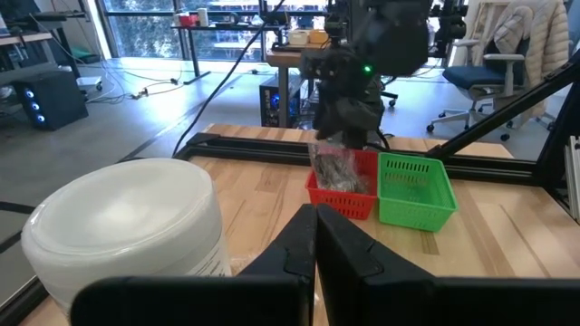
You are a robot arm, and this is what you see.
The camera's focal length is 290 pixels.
measured depth of the surface at x=181, y=20:
12.6 ft
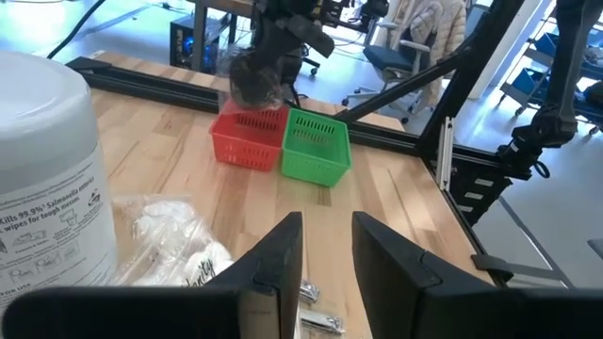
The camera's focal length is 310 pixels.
measured depth of the surface at x=287, y=93:
2.0 ft
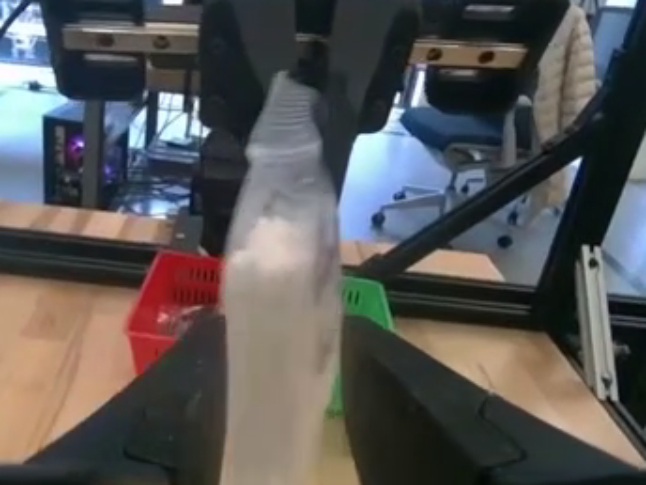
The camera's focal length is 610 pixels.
measured depth of the surface at x=83, y=406:
1.5 ft
